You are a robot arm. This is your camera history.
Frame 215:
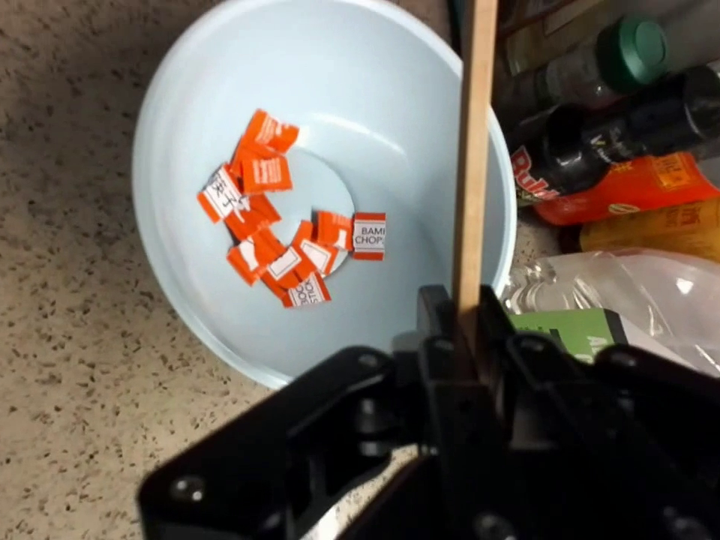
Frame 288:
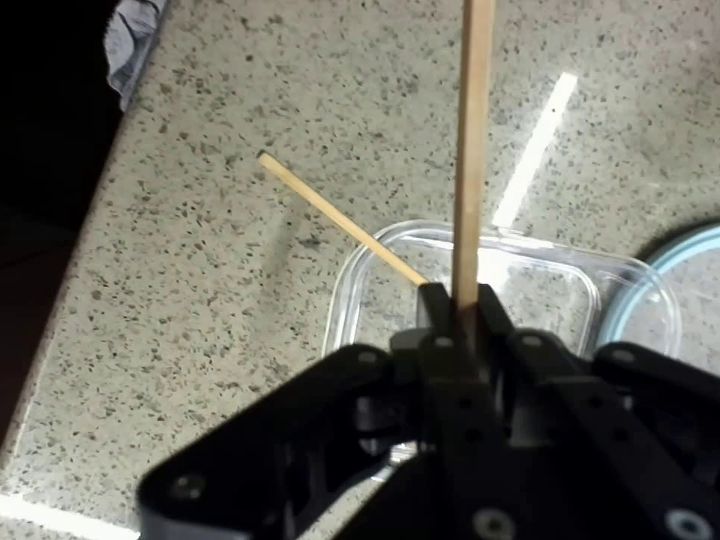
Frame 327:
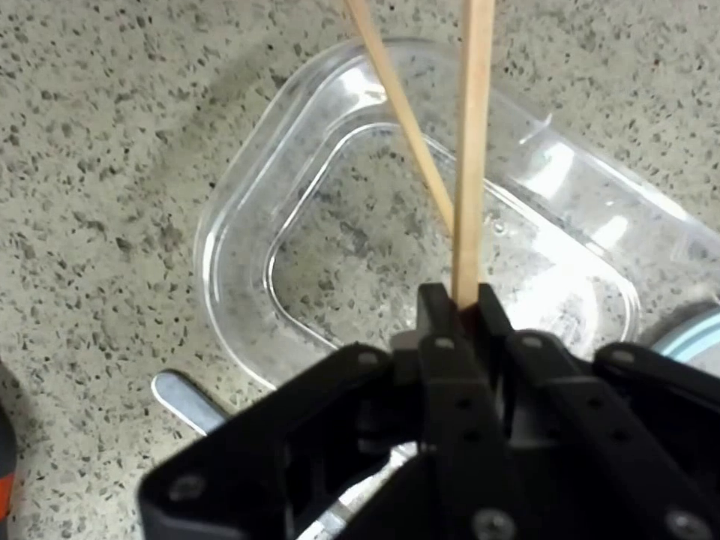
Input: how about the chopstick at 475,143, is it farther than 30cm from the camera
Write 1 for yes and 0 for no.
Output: 0
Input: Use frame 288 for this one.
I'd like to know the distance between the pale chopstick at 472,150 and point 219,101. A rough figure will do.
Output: Approximately 21cm
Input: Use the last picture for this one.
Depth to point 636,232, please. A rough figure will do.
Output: Approximately 25cm
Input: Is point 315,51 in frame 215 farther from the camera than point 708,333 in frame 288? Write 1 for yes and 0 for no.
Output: 0
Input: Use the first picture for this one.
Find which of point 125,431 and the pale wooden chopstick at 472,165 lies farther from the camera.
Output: Point 125,431
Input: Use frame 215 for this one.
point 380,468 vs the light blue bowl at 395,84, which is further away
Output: The light blue bowl at 395,84
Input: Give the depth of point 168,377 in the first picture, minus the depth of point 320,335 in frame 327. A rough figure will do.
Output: 4cm
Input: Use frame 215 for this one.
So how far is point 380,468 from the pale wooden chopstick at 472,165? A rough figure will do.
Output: Approximately 8cm
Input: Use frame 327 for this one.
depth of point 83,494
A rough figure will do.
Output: Approximately 23cm
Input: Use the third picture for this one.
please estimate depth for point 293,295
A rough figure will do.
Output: Approximately 24cm
